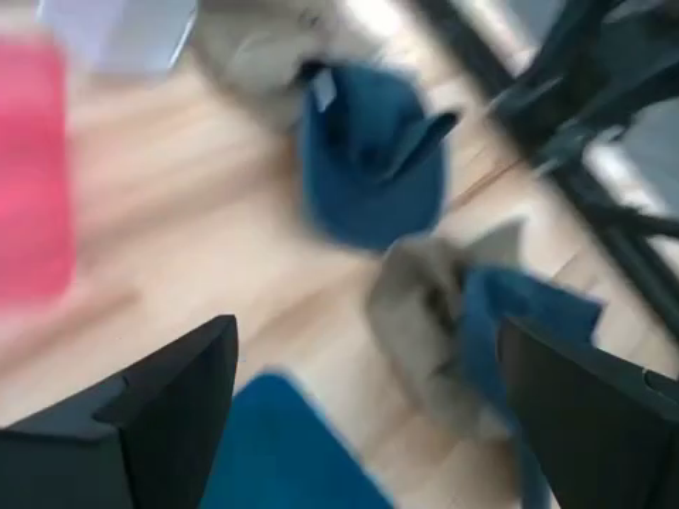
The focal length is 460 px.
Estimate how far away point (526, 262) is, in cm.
54.6
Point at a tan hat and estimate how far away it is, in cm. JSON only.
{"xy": [415, 304], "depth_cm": 42.4}
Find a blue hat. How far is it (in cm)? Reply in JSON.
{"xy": [371, 139], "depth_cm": 46.3}
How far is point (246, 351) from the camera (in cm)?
37.8
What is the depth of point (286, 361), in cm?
38.8
